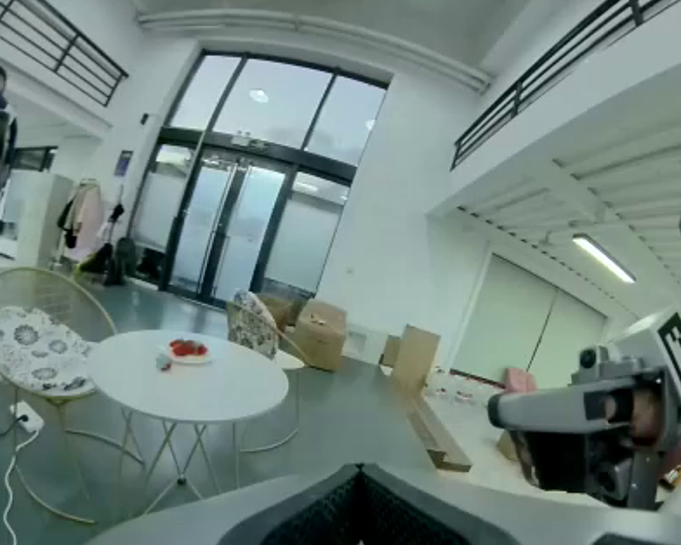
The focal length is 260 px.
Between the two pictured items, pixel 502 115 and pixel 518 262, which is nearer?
pixel 502 115

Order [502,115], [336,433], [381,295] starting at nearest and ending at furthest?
[336,433], [502,115], [381,295]

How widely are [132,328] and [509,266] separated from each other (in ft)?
17.376

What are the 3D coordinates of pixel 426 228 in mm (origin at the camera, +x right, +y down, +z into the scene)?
(1264, -689, 3867)

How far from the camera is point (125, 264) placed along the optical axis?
11.818 feet

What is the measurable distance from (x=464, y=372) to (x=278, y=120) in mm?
5103

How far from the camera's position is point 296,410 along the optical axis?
169.6cm

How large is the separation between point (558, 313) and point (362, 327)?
150.30 inches

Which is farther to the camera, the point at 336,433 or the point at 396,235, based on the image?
the point at 396,235

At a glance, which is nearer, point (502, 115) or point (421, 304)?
point (502, 115)

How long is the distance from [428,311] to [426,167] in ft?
7.212

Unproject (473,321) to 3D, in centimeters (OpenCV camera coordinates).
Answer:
(215.0, 73.4, 389.0)

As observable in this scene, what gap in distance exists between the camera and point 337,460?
1235 mm

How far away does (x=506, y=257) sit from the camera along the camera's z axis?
12.874ft

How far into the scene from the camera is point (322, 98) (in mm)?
4177

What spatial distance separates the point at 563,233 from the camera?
111.34 inches

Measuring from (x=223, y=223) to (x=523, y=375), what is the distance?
5.700 meters

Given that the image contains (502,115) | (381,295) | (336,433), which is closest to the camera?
(336,433)

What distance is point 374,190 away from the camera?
3.884 metres

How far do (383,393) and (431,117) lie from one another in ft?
13.685

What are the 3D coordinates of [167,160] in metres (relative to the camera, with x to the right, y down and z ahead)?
(-2.891, -2.015, 4.074)

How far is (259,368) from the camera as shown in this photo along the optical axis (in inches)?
26.79

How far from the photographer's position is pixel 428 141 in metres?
3.924
